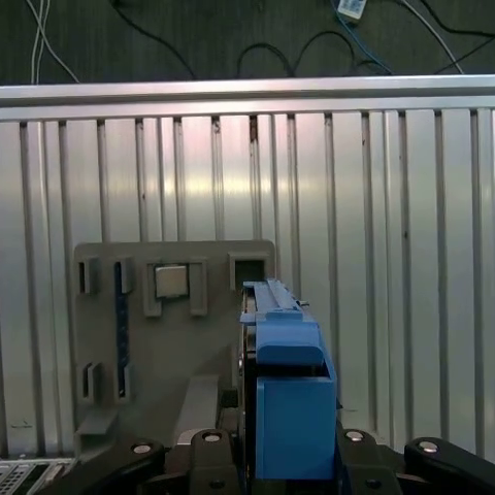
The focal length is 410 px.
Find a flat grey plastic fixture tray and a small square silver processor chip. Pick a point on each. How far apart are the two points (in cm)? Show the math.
Flat grey plastic fixture tray: pixel (179, 362), depth ≈ 42.9 cm
Small square silver processor chip: pixel (170, 281), depth ≈ 41.7 cm
Offset in the image plane ≈ 8.7 cm
Depth offset = 42.9 − 41.7 = 1.2 cm
Total distance = √(offset in the image plane² + depth offset²) = √(8.7² + 1.2²) = 8.8 cm
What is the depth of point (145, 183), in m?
0.432
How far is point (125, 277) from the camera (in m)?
0.402
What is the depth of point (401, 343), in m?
0.446
